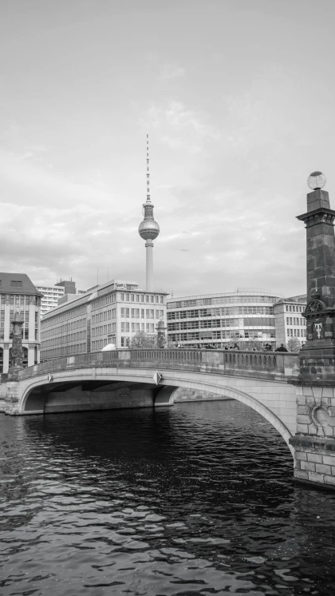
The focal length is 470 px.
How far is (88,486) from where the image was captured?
21.4 meters

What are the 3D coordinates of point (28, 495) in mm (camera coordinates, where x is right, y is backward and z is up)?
(-5946, -19854, -8455)

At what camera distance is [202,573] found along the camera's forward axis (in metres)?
12.1

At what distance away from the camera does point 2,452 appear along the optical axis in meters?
29.9

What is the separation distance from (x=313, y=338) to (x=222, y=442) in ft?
53.0

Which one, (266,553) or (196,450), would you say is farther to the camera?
(196,450)

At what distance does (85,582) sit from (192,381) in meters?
16.0

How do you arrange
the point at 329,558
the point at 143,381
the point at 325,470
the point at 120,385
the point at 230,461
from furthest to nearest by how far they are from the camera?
the point at 120,385
the point at 143,381
the point at 230,461
the point at 325,470
the point at 329,558

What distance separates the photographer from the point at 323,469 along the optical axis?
60.2ft

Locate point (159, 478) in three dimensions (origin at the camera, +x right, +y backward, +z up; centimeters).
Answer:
(-37, -2258, -875)

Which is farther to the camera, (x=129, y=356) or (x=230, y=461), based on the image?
(x=129, y=356)

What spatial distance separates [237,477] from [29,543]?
36.6 feet

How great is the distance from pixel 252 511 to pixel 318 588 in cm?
593

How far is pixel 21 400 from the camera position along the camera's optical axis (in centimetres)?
5356

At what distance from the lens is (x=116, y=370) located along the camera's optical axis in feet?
120

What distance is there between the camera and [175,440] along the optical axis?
34083 millimetres

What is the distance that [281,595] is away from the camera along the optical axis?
10.9 metres

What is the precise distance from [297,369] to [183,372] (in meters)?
9.07

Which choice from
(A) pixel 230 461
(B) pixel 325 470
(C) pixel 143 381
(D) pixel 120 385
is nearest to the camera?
(B) pixel 325 470

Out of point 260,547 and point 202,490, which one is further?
point 202,490

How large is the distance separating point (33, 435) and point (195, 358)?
18.0 meters

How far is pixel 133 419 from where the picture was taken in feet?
158

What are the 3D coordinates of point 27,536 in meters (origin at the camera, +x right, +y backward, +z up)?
(-4.54, -15.07, -7.74)
